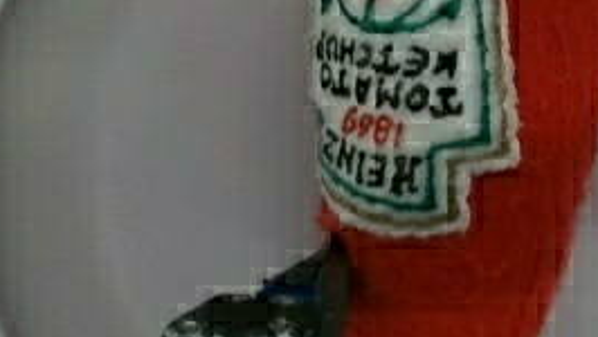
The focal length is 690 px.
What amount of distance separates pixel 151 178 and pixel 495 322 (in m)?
0.091

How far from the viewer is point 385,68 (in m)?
0.132

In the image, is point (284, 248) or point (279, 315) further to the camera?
point (284, 248)

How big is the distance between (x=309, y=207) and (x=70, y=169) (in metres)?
0.060

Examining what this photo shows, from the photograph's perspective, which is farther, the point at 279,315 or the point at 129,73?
the point at 129,73

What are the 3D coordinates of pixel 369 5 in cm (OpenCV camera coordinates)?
(1.3, -3.1, 13.0)

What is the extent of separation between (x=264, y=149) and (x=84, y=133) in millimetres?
45

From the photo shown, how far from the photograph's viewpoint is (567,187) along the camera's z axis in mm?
142

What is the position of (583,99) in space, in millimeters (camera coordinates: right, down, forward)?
(58, -14, 137)

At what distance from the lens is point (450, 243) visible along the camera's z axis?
0.145 m

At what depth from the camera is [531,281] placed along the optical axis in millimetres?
149

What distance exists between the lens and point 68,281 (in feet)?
0.609

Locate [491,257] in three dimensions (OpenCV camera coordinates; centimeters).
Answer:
(4.1, 1.9, 14.7)

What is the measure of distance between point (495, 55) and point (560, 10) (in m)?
0.018

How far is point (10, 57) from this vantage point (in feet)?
0.580

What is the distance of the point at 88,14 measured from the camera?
175 millimetres

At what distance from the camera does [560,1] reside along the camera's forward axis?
13.2cm

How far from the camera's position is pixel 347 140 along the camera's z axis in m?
0.139

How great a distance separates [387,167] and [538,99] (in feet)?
0.109
